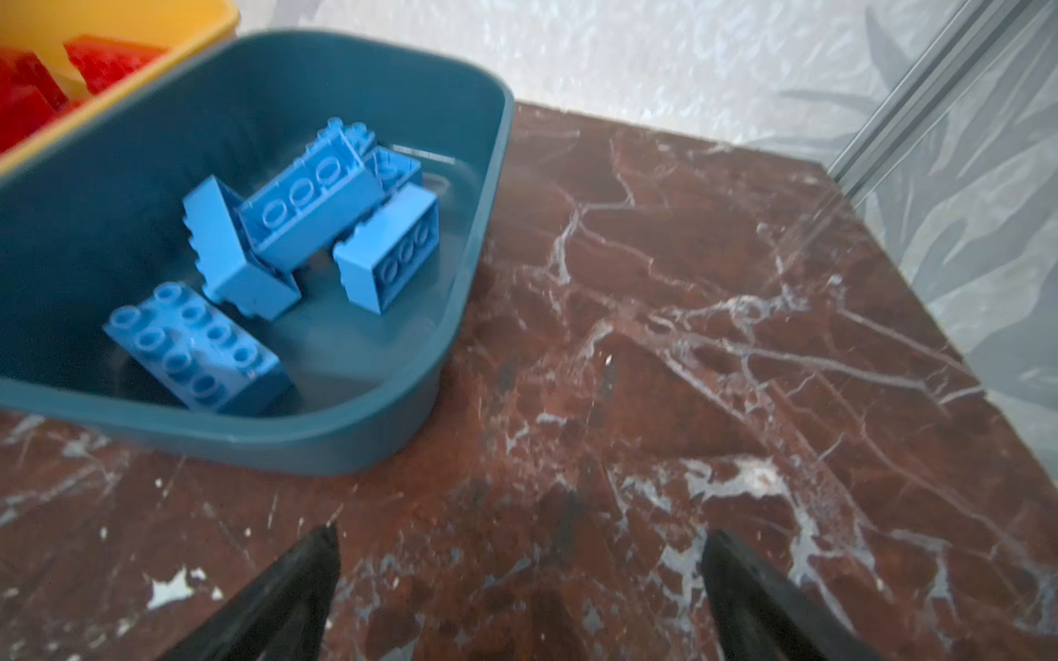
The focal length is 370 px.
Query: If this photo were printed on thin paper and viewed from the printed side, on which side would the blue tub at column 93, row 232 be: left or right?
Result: left
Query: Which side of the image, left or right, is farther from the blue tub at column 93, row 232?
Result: right
